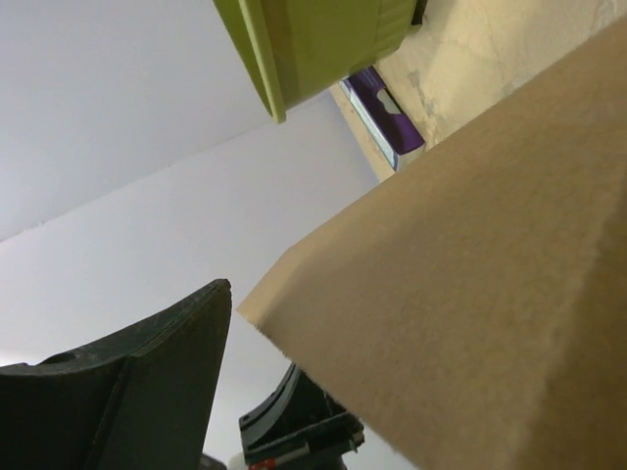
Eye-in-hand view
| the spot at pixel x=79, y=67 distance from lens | 52.4 centimetres |
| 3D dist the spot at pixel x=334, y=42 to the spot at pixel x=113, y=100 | 44.7 centimetres |
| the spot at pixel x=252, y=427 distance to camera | 32.3 centimetres |
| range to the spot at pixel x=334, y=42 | 31.5 centimetres |
